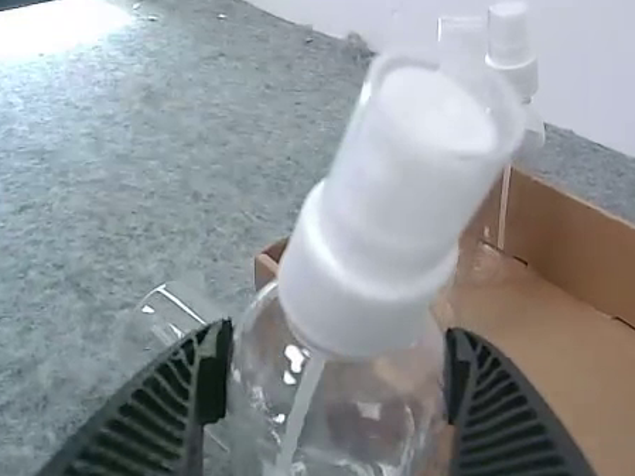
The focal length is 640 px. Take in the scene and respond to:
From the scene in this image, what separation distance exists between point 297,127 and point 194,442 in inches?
15.42

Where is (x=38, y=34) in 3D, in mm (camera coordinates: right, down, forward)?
(-249, -183, 574)

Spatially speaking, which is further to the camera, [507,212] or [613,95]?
[613,95]

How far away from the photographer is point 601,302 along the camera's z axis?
33.8 centimetres

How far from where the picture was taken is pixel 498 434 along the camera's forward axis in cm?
9.6

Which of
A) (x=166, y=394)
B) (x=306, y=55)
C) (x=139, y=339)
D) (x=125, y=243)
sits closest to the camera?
(x=166, y=394)

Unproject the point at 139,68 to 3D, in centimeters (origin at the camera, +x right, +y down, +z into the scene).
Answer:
(-15.3, -14.6, 54.8)

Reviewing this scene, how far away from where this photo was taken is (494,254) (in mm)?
368

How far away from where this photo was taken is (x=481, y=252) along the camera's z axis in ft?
1.202

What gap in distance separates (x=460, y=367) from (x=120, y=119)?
39.9 cm

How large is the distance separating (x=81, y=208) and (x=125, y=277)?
6.9 cm

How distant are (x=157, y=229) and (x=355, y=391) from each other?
26.1 cm

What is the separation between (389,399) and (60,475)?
0.055m

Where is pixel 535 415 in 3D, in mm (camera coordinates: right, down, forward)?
(33, 27, 98)

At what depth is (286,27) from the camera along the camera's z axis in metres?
0.668

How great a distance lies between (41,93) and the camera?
18.95 inches

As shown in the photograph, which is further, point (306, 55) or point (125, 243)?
point (306, 55)

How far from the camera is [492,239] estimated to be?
1.209 ft

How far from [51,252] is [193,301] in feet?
0.274

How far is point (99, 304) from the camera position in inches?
12.20

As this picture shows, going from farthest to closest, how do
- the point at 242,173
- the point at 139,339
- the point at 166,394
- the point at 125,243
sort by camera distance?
the point at 242,173, the point at 125,243, the point at 139,339, the point at 166,394

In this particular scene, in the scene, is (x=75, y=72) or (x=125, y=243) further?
(x=75, y=72)

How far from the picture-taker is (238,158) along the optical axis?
42.4 cm
